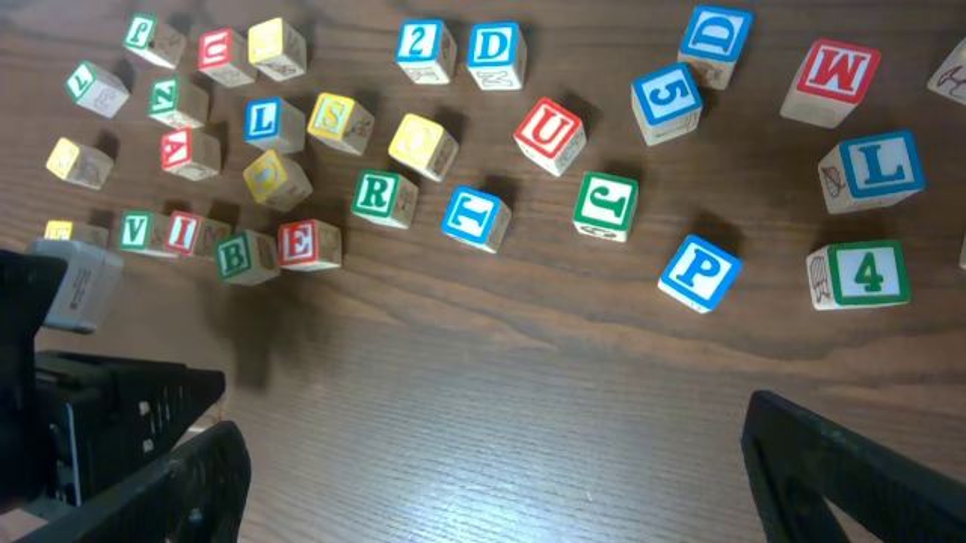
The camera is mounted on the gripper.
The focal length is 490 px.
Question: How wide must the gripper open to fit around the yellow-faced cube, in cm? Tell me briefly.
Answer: In reality, the yellow-faced cube is 4.1 centimetres wide.

